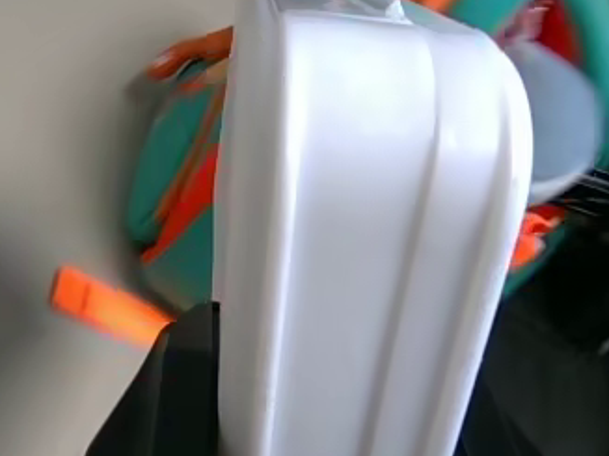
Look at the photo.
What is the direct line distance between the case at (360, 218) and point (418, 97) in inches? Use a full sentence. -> The distance separating the case at (360, 218) and point (418, 97) is roughly 0.5 inches.
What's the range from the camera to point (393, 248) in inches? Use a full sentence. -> The distance between the lens and point (393, 248) is 3.0 inches.
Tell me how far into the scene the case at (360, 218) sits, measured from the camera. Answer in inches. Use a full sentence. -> Along the camera's viewing axis, the case at (360, 218) is 2.9 inches out.
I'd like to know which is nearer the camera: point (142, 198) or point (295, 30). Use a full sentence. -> In the comparison between point (142, 198) and point (295, 30), the closer to the camera is point (295, 30).
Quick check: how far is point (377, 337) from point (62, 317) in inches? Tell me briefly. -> Straight-line distance, point (377, 337) to point (62, 317): 11.2 inches.
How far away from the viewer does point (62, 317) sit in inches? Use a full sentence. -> The estimated depth of point (62, 317) from the camera is 13.2 inches.
